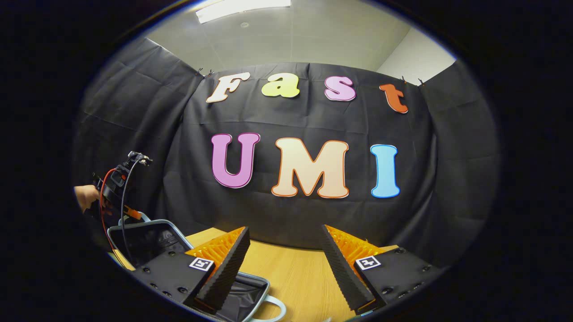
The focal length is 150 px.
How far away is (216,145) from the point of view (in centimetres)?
72.7

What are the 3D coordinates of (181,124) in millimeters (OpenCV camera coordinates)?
(-764, -331, 800)

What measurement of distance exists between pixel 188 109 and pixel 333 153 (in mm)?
1049

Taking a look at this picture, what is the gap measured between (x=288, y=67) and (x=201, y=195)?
1127mm

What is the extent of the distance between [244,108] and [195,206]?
743mm

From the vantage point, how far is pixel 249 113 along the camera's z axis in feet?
2.468

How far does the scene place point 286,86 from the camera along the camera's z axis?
77.6cm

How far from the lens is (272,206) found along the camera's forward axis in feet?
2.197

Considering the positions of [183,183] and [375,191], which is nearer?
[375,191]

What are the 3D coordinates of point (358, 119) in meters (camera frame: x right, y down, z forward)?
(0.406, -0.292, 0.702)

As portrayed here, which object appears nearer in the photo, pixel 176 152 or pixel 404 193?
pixel 404 193

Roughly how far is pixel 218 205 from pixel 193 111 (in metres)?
0.763

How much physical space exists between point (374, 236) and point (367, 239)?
0.140ft

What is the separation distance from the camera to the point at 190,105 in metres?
0.817

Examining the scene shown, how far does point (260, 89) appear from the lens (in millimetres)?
792

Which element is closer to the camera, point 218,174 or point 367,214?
point 367,214

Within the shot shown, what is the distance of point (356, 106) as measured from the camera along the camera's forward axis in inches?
28.09

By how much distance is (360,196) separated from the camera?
630mm

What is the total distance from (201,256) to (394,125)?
0.972 meters

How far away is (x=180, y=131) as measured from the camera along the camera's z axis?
31.15 inches

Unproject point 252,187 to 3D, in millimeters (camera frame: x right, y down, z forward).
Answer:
(-167, 124, 687)
